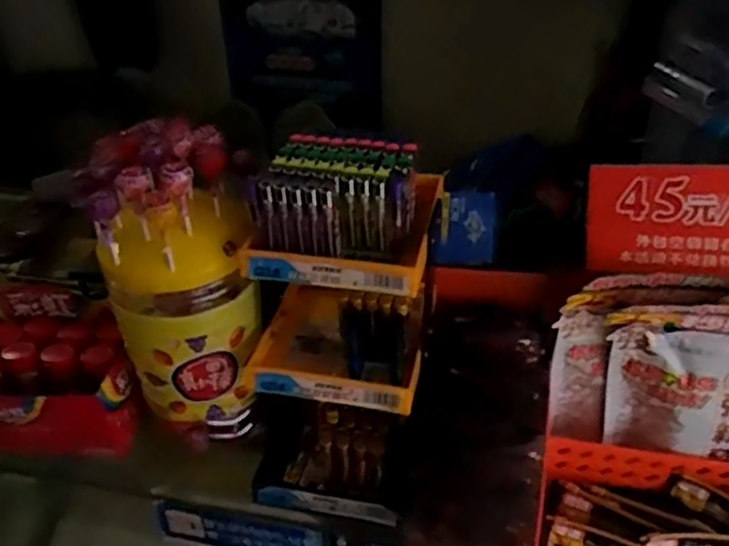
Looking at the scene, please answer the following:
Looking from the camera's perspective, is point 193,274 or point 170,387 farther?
point 170,387

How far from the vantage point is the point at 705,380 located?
2.117 feet

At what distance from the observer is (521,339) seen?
2.257 ft

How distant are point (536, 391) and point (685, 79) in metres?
0.350

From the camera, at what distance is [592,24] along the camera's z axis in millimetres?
1566

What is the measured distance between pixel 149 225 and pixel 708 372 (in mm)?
506

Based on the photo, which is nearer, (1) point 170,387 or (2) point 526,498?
(2) point 526,498

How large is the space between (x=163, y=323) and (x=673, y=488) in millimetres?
521

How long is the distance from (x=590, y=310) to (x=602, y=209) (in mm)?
95

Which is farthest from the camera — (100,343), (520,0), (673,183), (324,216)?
(520,0)

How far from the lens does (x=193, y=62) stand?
1.904m

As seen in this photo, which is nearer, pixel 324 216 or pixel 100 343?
pixel 324 216

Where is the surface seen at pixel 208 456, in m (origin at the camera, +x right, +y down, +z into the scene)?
(-0.164, 0.193, 0.746)

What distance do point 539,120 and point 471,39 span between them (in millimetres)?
258

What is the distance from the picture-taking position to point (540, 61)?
1664mm

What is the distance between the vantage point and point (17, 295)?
2.636 ft

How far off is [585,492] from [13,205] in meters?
1.043

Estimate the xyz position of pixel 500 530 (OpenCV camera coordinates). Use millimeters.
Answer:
(109, 206, 568)

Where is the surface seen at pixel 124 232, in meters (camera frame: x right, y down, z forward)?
(-0.210, -0.036, 0.622)

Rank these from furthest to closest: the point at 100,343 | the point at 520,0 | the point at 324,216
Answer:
the point at 520,0
the point at 100,343
the point at 324,216

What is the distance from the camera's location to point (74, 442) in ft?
2.433

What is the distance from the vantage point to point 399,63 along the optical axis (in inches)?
69.86

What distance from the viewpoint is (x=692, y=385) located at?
0.650 meters
